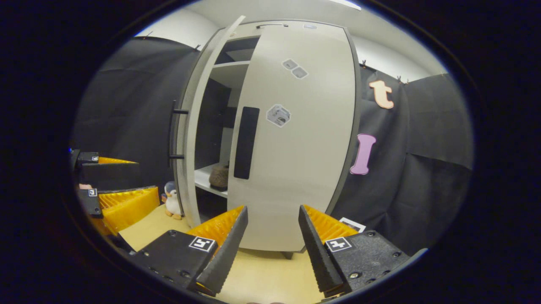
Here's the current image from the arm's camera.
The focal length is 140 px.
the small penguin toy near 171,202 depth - 47 centimeters
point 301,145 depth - 23 centimeters
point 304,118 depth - 22 centimeters
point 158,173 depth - 64 centimeters
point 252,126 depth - 21 centimeters
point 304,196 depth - 25 centimeters
